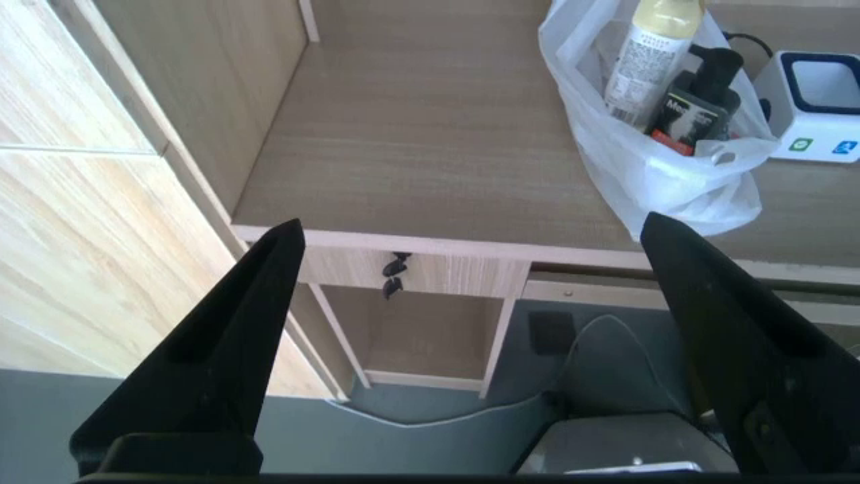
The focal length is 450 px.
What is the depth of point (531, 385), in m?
1.078
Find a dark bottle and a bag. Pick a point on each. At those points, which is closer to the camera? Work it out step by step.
Dark bottle: at (700, 102), depth ≈ 41.6 cm
Bag: at (696, 188), depth ≈ 37.5 cm
Comparison: 37.5 < 41.6
Closer to the camera: bag
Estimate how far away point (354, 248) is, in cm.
46.7
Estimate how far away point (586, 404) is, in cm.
105.1
